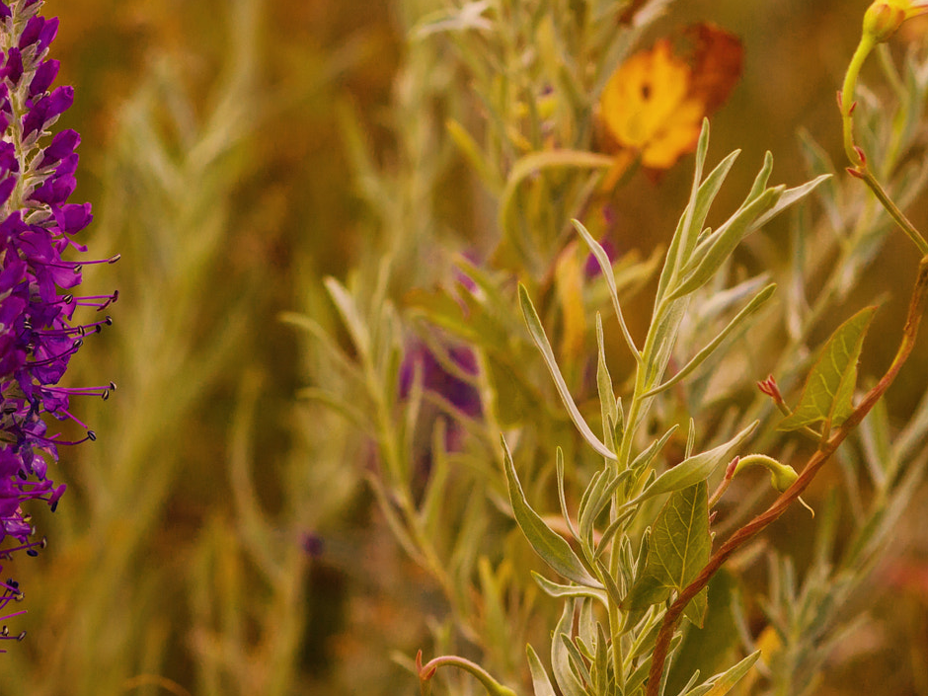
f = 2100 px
What's the straight distance from the green stem at (858, 152) over to the reddish stem at (756, 528), in centimeters? Leave out the unit.
5.9
What's the straight distance from the point at (21, 147) over to the point at (4, 190), in centimeters? Leave out the unit.
0.6
Give me the range from the camera to the reddish stem at (756, 528). Answer in centimeters. Leave out the unit.
30.6
From the camera, how far is the green stem at (858, 152), in centimeters? Leave out the unit.
28.4
what is distance of the point at (21, 147) to the camera
Answer in centimeters. Leave out the unit.
27.8
Camera-to-point at (39, 156) range, in centimeters? Leave out the unit.
28.6
In this picture, how far from the camera is the point at (4, 190), in centimeters? Leave out the unit.
27.6
